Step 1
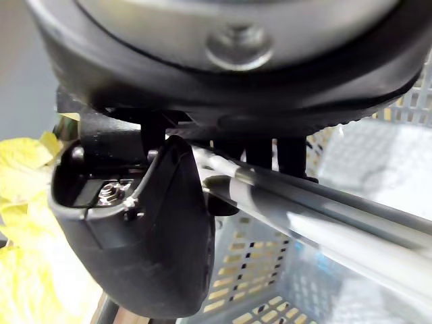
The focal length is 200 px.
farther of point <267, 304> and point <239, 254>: point <267, 304>
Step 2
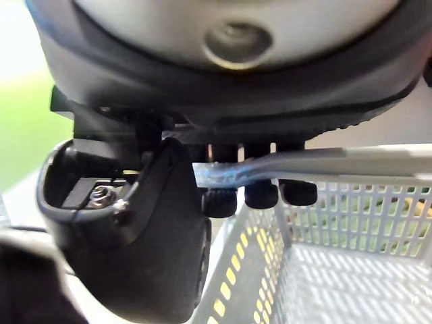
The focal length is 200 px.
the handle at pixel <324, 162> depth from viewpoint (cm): 7.4
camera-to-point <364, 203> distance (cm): 25.5
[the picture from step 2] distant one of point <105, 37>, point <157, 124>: point <157, 124>
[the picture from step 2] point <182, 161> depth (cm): 7.4
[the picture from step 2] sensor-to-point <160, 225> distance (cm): 6.4
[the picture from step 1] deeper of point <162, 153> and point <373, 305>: point <373, 305>
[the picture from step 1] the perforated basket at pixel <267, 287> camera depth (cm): 28.5
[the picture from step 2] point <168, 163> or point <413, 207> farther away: point <413, 207>
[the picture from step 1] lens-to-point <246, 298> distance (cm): 25.7
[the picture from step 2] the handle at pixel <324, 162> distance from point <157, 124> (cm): 6.0
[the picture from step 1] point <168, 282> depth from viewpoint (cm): 7.0
